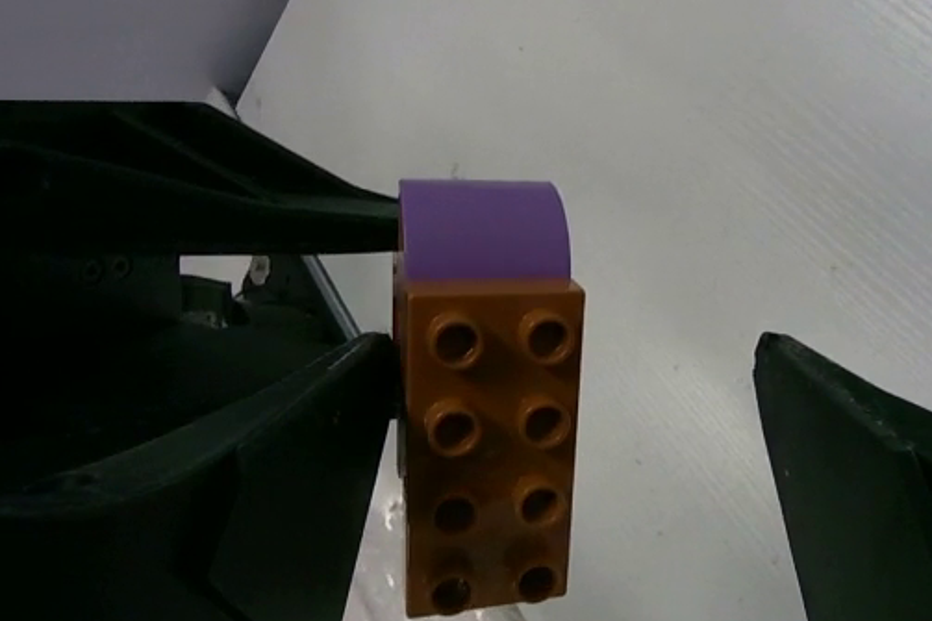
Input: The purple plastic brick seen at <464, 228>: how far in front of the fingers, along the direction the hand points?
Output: 9 millimetres.
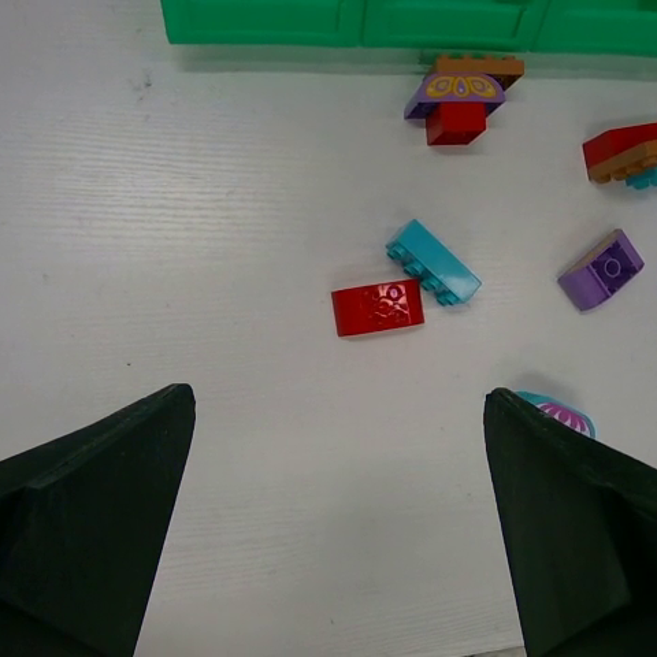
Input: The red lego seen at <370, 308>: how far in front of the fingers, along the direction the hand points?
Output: 159 millimetres.
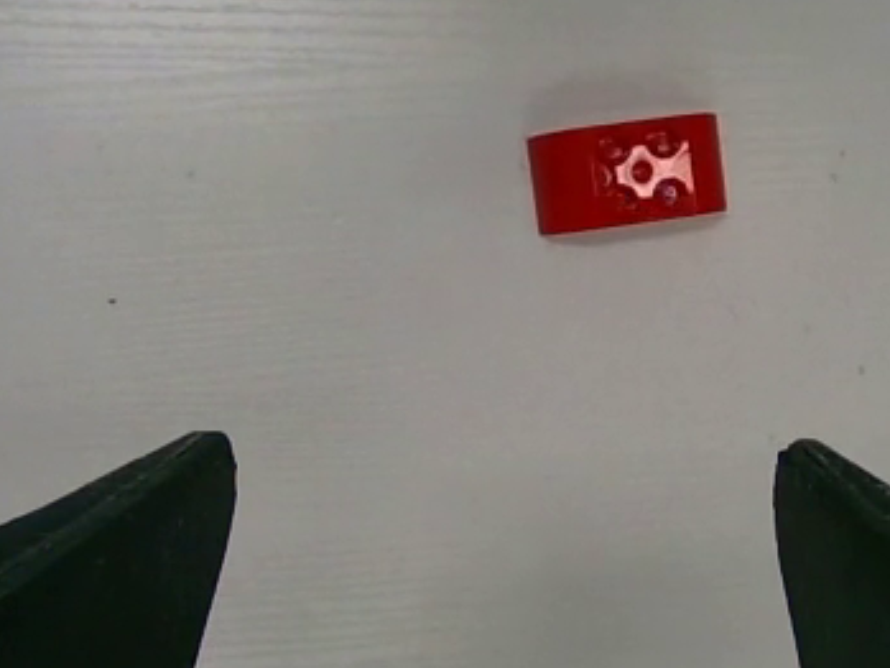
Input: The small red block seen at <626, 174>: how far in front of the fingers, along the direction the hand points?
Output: 153 millimetres.
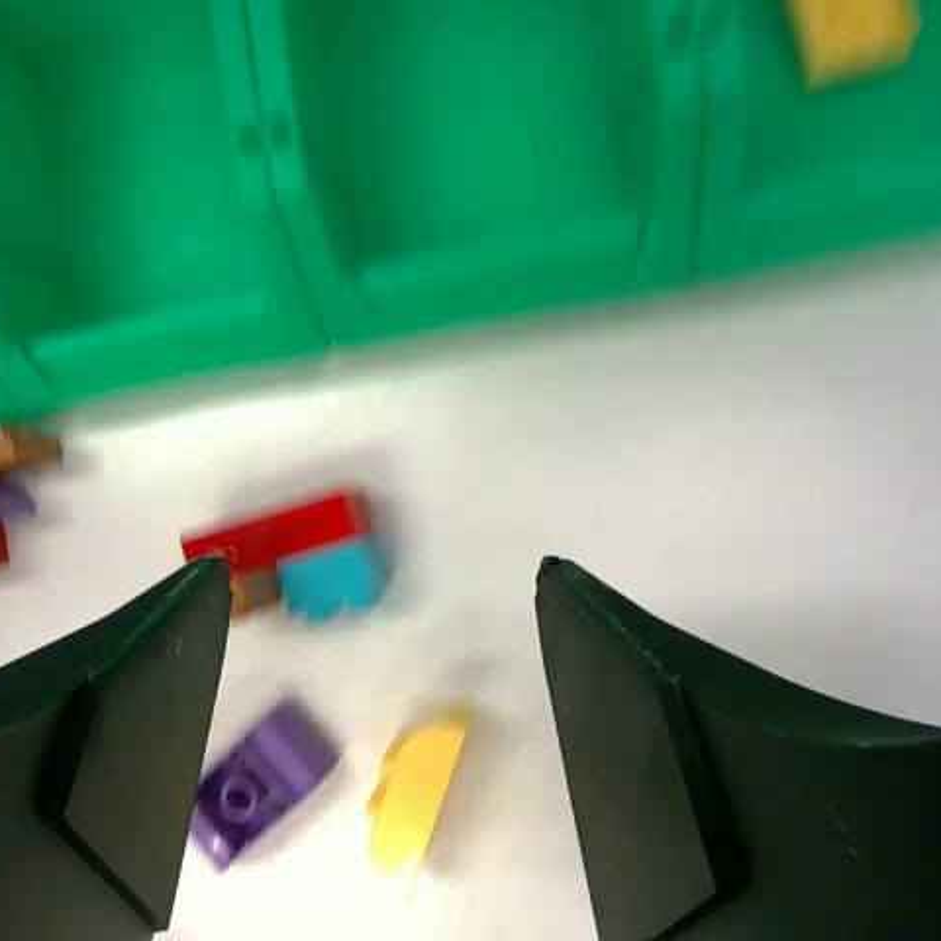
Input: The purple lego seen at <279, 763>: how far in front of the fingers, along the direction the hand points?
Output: 19 millimetres.
